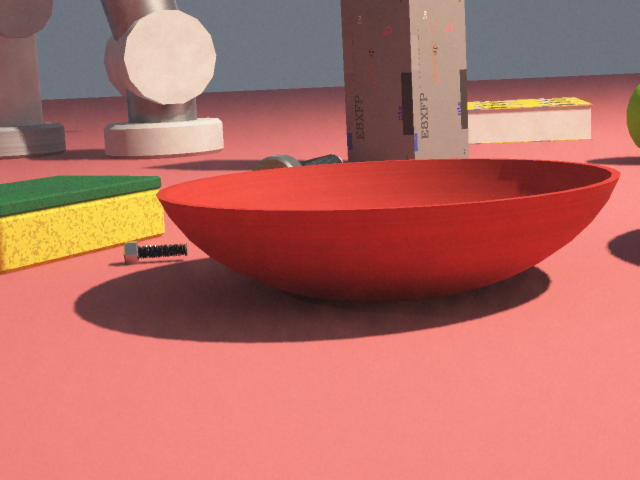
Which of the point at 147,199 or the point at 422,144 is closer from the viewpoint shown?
the point at 147,199

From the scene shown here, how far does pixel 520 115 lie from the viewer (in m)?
1.050

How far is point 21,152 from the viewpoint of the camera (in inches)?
46.86

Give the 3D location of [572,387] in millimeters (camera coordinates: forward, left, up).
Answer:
(258, -60, -35)

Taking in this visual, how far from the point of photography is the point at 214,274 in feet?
1.410

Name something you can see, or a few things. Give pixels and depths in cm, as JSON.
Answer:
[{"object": "book", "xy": [529, 120], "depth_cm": 105.0}, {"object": "bowl", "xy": [389, 236], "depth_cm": 31.7}]

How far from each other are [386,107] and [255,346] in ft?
1.794

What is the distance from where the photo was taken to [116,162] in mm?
1063

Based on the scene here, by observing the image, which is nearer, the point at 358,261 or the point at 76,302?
the point at 358,261

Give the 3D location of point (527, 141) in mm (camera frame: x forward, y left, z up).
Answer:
(1051, -202, 96)

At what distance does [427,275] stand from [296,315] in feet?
0.150

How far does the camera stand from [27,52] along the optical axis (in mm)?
1208

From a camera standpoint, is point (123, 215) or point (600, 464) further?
point (123, 215)

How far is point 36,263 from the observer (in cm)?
46.8

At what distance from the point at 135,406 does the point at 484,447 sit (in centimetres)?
8.8

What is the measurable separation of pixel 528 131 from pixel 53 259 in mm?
669

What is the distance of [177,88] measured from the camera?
108.6 cm

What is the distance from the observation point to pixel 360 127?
860 mm
